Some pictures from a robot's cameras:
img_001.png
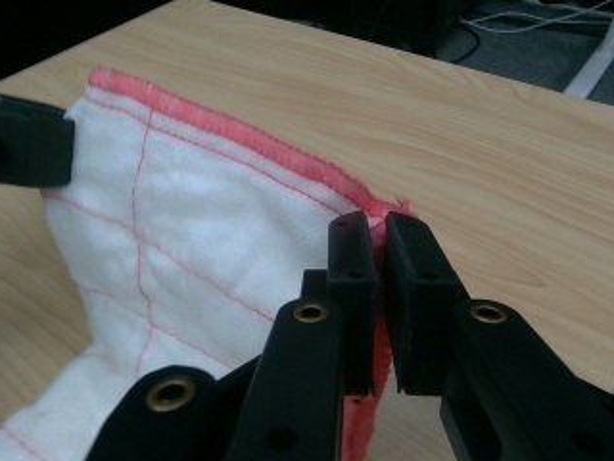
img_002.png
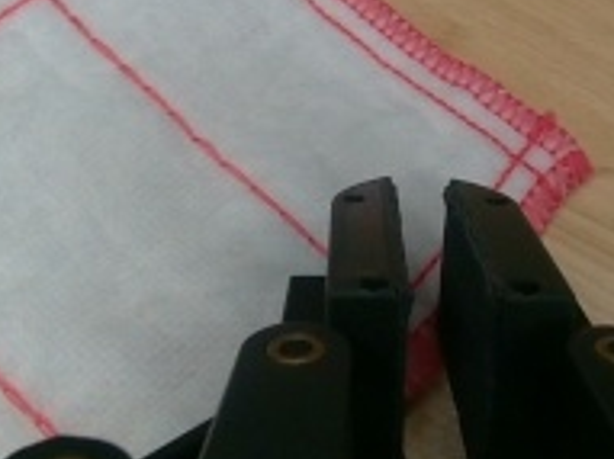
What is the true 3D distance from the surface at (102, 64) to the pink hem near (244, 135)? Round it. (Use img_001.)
about 40 cm

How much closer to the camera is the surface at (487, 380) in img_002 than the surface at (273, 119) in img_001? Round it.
26 cm

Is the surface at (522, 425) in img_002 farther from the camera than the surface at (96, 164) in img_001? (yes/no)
no

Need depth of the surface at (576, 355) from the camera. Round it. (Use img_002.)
about 7 cm

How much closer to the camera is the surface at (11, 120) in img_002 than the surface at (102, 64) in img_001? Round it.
33 cm

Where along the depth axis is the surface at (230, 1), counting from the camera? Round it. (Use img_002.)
about 12 cm

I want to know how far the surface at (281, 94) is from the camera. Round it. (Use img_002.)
about 11 cm

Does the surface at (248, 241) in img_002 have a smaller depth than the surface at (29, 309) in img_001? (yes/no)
yes

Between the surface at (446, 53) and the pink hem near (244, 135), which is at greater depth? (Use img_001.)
the surface at (446, 53)

